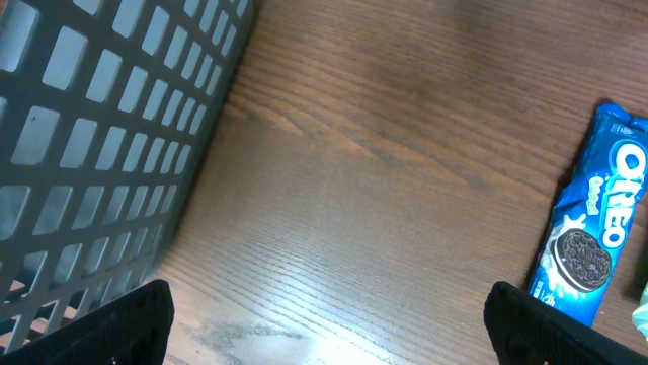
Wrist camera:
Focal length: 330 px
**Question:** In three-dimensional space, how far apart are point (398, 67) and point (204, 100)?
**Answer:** Around 18.0 cm.

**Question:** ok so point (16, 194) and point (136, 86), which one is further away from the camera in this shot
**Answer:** Point (136, 86).

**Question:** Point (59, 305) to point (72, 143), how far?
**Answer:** Around 10.7 cm.

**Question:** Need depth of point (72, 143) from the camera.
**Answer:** Around 16.5 cm.

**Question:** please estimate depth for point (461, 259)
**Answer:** Around 29.8 cm.

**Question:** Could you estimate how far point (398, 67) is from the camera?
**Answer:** Around 31.1 cm.

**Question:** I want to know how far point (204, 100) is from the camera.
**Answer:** Around 28.0 cm.

